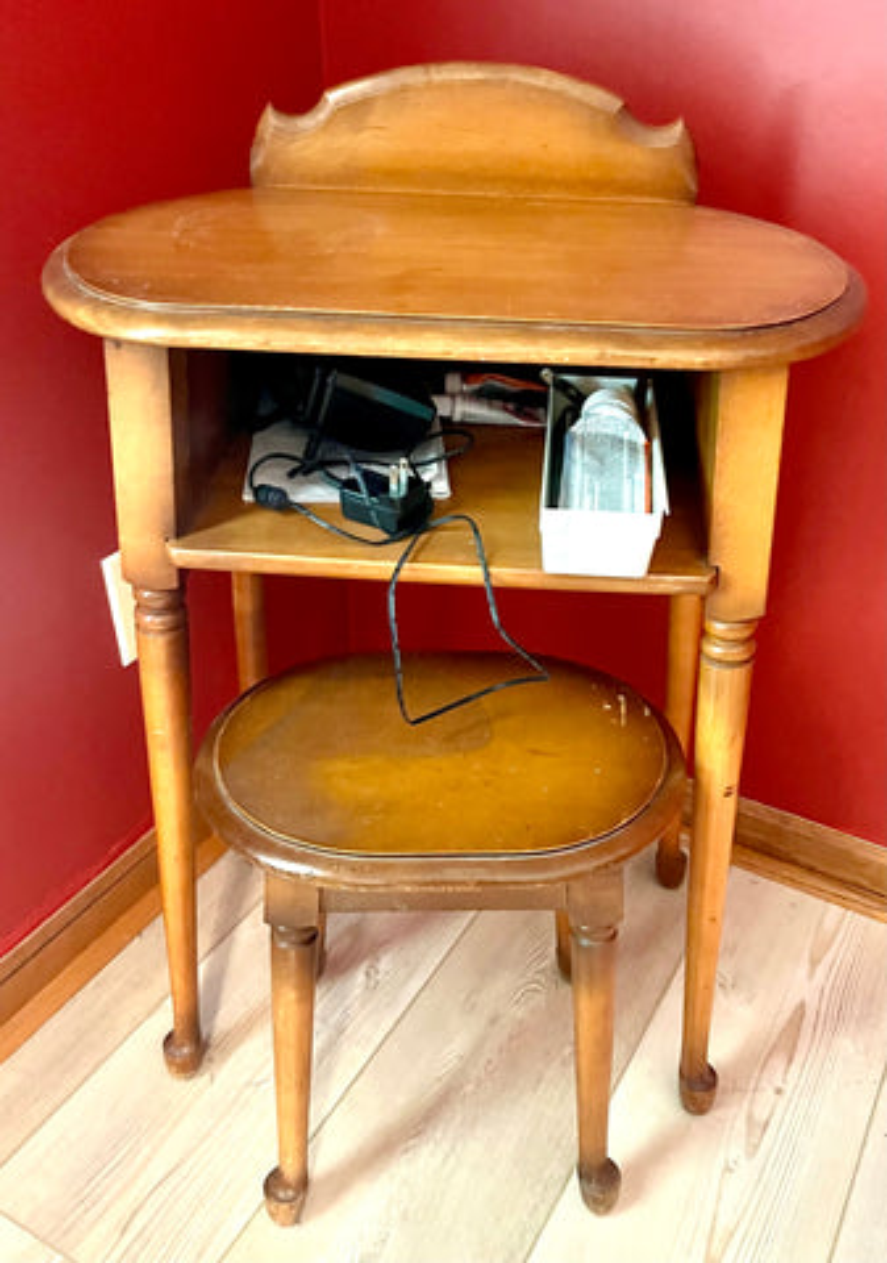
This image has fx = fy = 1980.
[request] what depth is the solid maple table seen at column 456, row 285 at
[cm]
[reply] Roughly 138.7 cm
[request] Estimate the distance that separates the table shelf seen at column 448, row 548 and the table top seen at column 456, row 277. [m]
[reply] Roughly 0.194 m
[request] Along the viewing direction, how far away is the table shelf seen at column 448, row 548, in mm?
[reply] Roughly 1443 mm
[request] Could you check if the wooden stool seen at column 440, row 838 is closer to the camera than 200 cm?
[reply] Yep
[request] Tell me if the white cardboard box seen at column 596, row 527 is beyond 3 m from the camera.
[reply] Nope
